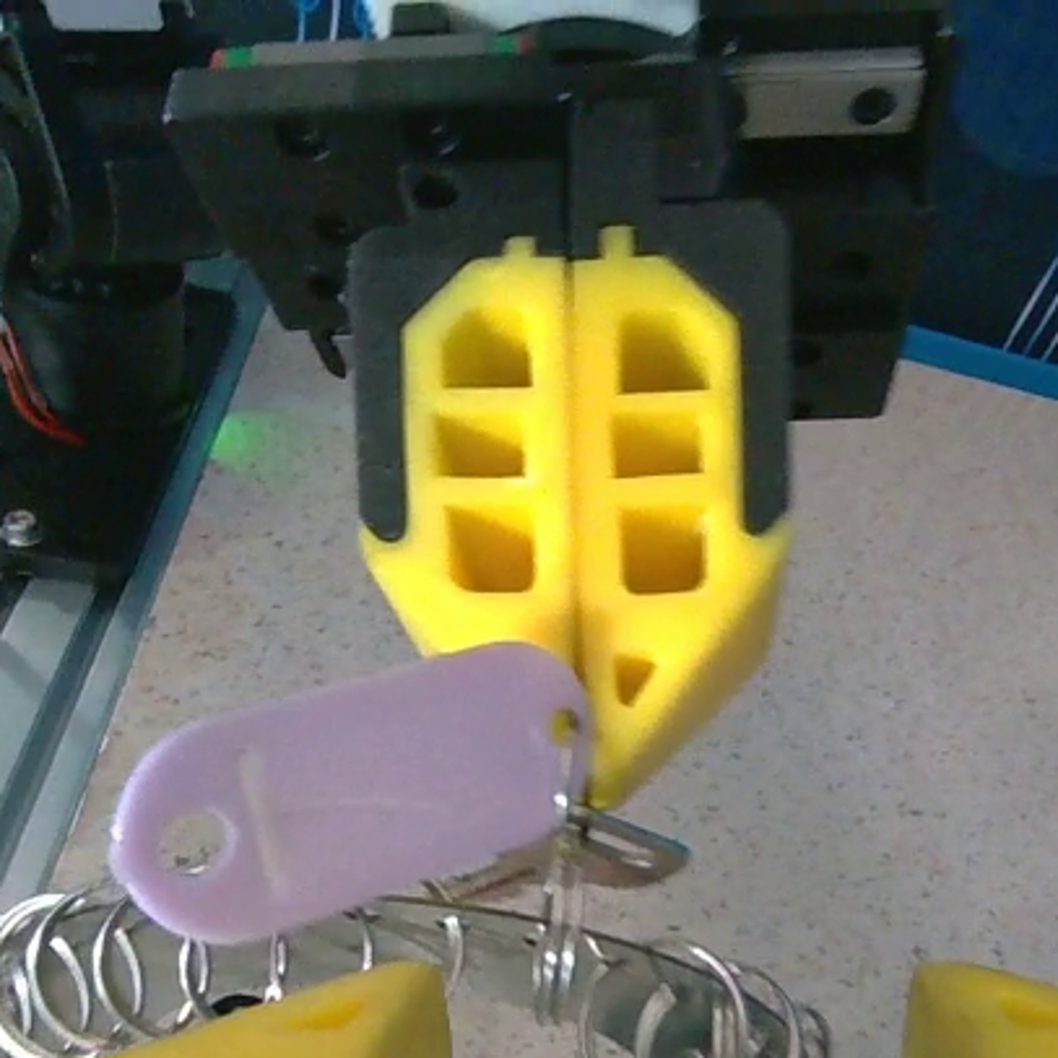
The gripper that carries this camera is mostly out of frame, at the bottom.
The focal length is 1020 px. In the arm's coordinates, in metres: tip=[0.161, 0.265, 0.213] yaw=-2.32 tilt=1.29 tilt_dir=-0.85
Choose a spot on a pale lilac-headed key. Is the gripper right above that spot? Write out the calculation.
Pale lilac-headed key: pixel (360, 791)
Going straight down, the gripper lands: below the image
Error right in the image: about -0.033 m
Error up in the image: about 0.016 m
Image right, in the arm's axes = (cos(yaw), sin(yaw)) = (cos(-2.32), sin(-2.32)) = (-0.681, -0.732)
Image up, in the arm's axes = (-sin(yaw), cos(yaw)) = (0.732, -0.681)
Move = error right * image right + error up * image up = -0.033 * (-0.681, -0.732) + 0.016 * (0.732, -0.681) = (0.034, 0.013) m
Goal = tip + move = (0.161, 0.265) + (0.034, 0.013) = (0.195, 0.278) m
Distance to move = sqrt(0.034^2 + 0.013^2) = 0.036 m
Lined up (within 0.02 m)? 0.036 >= 0.02, so no
